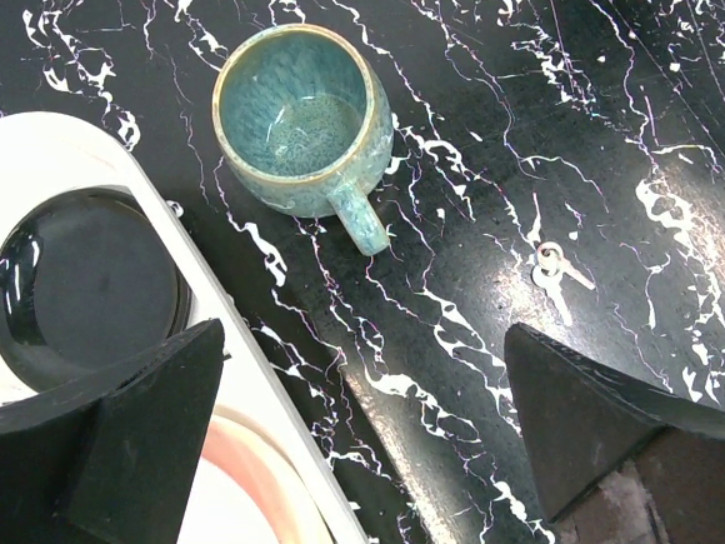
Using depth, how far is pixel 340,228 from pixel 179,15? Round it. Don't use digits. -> Twenty-one centimetres.
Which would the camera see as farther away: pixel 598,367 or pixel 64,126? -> Pixel 64,126.
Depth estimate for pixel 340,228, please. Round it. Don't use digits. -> Thirty-five centimetres.
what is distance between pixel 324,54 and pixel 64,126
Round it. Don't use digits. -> Sixteen centimetres.
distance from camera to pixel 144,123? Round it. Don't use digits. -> Thirty-seven centimetres.
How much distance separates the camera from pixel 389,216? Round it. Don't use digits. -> Thirty-four centimetres.
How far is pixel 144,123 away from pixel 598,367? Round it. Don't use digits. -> Thirty-seven centimetres.
